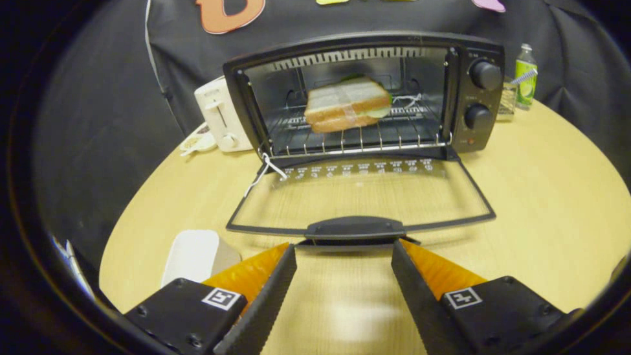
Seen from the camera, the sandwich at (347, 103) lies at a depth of 22.7cm.
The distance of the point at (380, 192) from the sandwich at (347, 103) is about 12.8cm.
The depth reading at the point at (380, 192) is 25.1cm.
